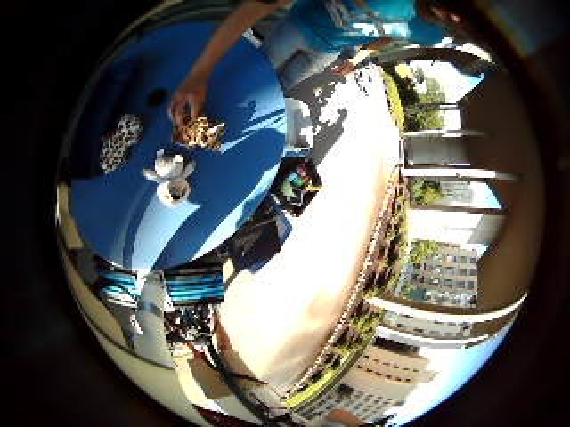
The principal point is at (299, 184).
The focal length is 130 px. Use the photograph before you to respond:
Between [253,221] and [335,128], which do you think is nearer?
[253,221]

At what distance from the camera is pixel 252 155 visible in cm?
47.2

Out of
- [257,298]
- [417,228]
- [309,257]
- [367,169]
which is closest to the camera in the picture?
[257,298]

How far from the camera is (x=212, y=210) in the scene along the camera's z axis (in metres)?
0.388

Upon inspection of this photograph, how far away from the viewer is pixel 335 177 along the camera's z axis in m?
2.309

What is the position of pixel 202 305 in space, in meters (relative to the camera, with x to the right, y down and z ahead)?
(-0.384, 0.434, 0.365)

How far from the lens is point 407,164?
7.259 metres

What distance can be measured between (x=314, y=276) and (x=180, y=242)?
2189 mm

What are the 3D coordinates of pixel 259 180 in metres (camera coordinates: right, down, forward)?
(-0.144, -0.065, 0.498)

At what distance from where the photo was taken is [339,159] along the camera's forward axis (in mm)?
2372

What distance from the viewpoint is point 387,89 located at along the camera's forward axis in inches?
191.94

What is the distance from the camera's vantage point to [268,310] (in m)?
1.434

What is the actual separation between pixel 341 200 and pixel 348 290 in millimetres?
2585

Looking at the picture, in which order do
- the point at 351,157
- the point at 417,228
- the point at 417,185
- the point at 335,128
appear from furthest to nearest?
1. the point at 417,185
2. the point at 417,228
3. the point at 351,157
4. the point at 335,128

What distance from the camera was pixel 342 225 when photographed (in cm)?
256.0

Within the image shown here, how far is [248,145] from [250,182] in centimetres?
14.0

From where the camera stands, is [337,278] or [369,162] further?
[369,162]

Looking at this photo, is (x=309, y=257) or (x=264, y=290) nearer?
(x=264, y=290)

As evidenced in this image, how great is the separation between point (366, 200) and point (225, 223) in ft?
11.668

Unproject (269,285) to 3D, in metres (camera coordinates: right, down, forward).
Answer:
(-0.338, 1.091, 1.473)

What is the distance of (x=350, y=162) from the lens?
266.4 centimetres

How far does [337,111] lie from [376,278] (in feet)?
17.027

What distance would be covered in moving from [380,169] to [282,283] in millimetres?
4432
